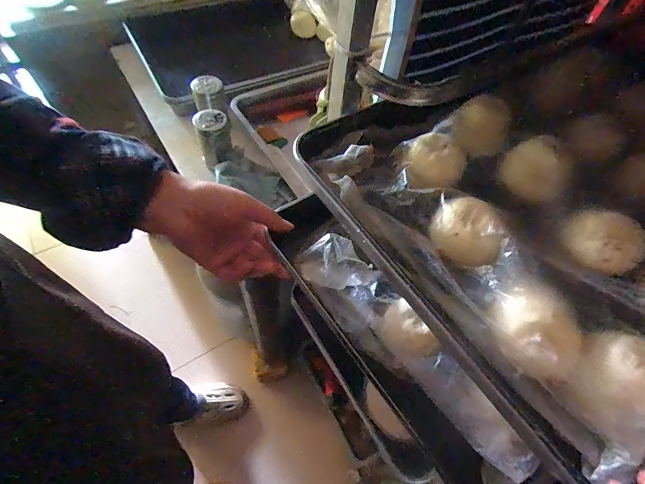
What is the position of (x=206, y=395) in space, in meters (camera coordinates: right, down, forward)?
(-0.412, 0.547, 1.202)

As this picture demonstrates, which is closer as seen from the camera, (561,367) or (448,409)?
(561,367)

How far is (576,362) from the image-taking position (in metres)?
0.250

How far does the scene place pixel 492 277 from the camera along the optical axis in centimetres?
29.3

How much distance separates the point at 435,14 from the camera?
41.0 cm

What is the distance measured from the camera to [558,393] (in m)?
0.252

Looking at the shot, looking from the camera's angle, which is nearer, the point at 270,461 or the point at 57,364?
the point at 57,364

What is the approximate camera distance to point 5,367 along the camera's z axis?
1.760 ft

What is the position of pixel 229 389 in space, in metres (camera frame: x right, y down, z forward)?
(-0.343, 0.545, 1.245)

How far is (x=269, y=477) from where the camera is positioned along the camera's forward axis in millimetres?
1226

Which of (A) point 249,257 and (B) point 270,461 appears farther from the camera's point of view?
(B) point 270,461

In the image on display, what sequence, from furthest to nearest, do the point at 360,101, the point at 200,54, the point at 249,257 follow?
the point at 200,54 > the point at 249,257 > the point at 360,101

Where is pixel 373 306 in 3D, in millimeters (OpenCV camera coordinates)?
(57, 72, 375)

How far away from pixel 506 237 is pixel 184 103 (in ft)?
2.431

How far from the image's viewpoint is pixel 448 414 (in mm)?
323

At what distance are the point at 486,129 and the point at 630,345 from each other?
24.3 centimetres

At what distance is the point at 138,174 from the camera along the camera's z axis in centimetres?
38.8

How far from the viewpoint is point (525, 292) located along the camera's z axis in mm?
269

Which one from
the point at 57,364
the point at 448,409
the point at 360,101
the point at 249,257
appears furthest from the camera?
the point at 57,364

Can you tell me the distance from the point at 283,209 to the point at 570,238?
317 mm

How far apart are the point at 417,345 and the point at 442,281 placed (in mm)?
90

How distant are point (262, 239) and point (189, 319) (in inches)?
41.45

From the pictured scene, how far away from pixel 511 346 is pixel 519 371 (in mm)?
19
